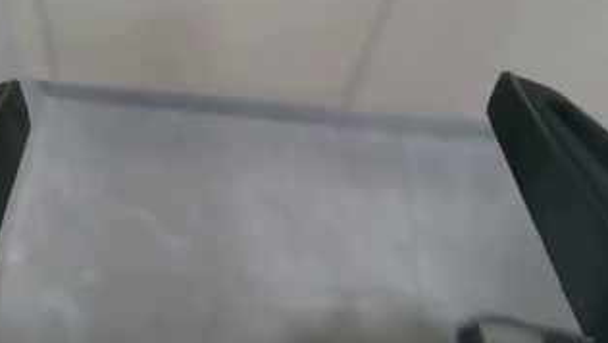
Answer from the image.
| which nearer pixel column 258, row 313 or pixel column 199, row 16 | pixel column 199, row 16 |
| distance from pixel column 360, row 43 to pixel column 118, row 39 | 30.1cm |
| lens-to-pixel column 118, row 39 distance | 73.8cm |
